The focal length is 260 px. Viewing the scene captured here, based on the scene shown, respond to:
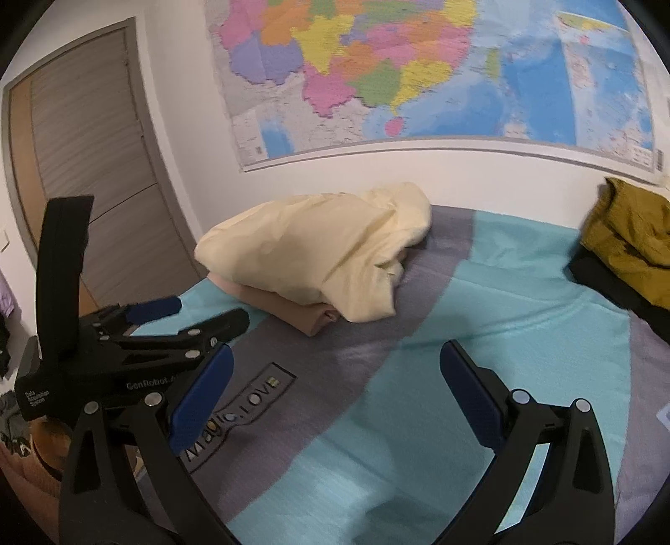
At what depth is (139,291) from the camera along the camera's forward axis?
1.05m

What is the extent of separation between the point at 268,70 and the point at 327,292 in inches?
17.86

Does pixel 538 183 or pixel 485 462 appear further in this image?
pixel 538 183

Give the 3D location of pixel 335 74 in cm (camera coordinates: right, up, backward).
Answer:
(-0.4, 32.2, -31.5)

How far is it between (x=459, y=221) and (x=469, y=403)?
0.30 m

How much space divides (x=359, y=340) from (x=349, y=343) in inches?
0.42

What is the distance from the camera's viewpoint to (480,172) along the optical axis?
29.7 cm

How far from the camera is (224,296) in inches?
14.58

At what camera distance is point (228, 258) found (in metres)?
0.31

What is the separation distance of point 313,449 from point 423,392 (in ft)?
0.32

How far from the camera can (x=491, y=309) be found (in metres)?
0.23

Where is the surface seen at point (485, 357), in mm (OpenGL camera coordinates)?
(130, -70, -191)

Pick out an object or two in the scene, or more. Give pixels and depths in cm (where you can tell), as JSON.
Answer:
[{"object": "cream garment", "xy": [318, 256], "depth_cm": 24.9}, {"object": "mustard garment", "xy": [628, 235]}, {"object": "bed cover", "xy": [503, 336], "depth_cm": 20.2}, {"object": "map", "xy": [419, 71], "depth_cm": 24.8}]

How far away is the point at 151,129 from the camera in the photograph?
869mm

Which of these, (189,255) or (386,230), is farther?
(189,255)

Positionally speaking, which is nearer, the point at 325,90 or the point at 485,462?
the point at 485,462

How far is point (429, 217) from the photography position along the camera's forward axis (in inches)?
11.44

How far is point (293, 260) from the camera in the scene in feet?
0.83
